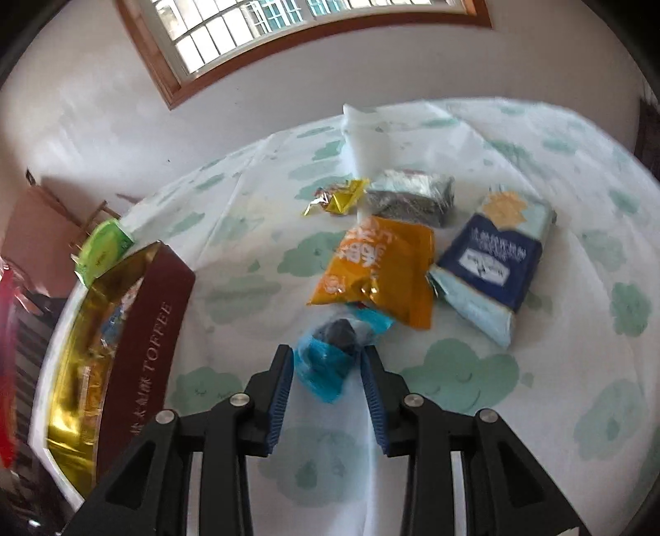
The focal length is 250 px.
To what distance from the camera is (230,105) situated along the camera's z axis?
2.907 feet

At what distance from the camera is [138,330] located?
14.5cm

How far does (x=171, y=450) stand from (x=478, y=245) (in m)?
0.172

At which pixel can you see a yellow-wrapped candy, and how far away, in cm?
[338,196], 19.3 cm

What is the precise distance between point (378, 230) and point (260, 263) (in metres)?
0.108

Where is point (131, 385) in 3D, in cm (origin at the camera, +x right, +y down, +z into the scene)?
(-13.2, 6.9, 12.6)

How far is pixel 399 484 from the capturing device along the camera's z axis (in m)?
0.085

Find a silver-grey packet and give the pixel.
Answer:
(412, 197)

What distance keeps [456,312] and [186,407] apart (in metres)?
0.184

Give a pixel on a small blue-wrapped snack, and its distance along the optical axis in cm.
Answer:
(330, 359), 10.7 cm

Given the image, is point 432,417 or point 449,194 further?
point 449,194

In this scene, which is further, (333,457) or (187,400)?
(187,400)

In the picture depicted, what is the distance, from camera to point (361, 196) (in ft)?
0.613

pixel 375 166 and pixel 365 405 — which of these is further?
pixel 375 166

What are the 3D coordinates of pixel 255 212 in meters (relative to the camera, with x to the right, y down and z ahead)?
(-0.075, -0.079, 0.259)

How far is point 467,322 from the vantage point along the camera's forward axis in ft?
0.402

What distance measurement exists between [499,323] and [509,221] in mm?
76

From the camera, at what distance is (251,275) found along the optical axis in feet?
0.653

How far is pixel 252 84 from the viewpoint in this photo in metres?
0.813

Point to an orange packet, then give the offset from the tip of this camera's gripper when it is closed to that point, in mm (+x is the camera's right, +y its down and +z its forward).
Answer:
(380, 268), offset (27, -45, -2)

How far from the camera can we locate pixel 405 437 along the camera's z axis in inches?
2.53
